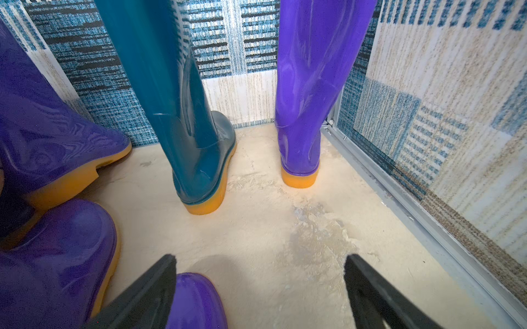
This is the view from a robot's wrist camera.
To bring the jaws onto the dark teal boot @ 182,113 vertically in the wrist view, the gripper should travel forty-seven millimetres up.
Along the gripper's pointing direction, the dark teal boot @ 182,113 lies ahead of the fingertips by one hundred twenty-two millimetres.
Seen from the wrist camera, the dark teal boot @ 182,113 is offset from the fingertips by seventy-nine millimetres to the left.
